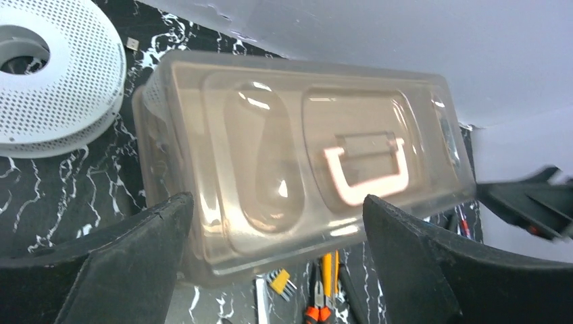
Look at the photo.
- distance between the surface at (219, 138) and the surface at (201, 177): 0.036 meters.
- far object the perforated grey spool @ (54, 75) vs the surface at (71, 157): The surface at (71, 157).
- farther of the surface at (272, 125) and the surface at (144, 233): The surface at (272, 125).
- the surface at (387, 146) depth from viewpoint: 0.327 meters.
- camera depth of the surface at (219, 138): 0.236 meters.
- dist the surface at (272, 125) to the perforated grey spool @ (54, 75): 0.246 meters.
